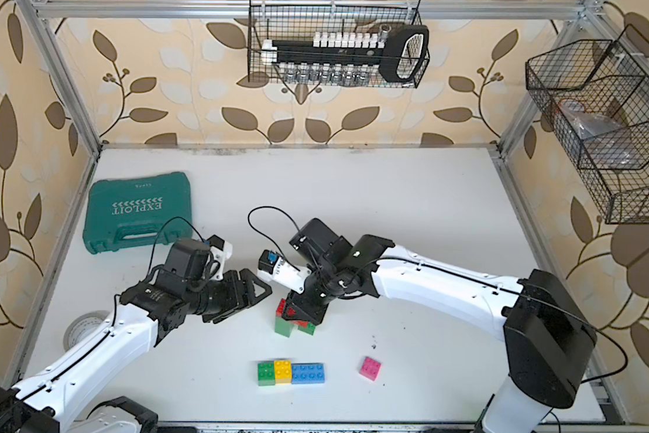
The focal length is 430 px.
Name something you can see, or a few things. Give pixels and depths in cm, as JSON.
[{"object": "green lego brick front row", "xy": [265, 370], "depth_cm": 81.6}, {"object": "yellow lego brick", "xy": [283, 367], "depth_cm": 81.6}, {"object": "pink lego brick", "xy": [370, 368], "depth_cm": 83.0}, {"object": "blue lego brick", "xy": [302, 374], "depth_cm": 82.7}, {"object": "green plastic tool case", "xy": [130, 212], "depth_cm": 102.8}]
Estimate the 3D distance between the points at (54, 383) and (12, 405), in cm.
4.1
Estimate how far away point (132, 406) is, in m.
0.680
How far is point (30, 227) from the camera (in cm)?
96.5
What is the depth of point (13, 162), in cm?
90.4
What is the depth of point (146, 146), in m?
1.252
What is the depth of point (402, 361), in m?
0.852
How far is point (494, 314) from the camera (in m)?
0.477
